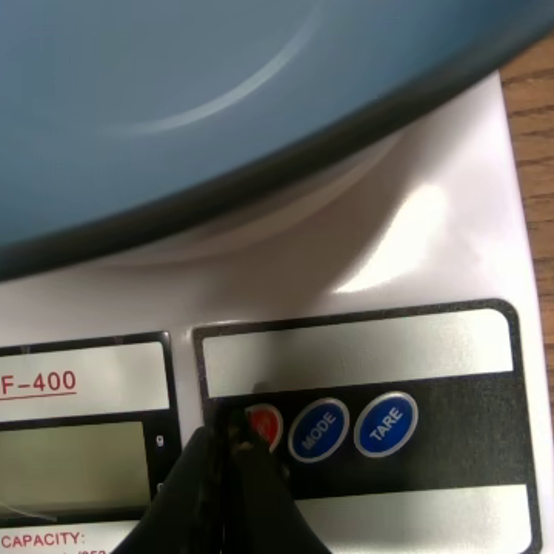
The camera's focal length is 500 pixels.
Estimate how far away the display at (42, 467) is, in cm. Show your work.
True span ≈ 2.0 cm
Opposite edges: (39, 430), (46, 517)
Span in the image = √((46 − 39)² + (517 − 430)²) = 87 px
Depth = focal length × true span ÷ span in the image = 500 × 2.0 ÷ 87 = 11.5 cm
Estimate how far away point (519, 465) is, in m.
0.103
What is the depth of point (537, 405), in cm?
10.3
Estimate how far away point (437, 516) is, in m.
0.105
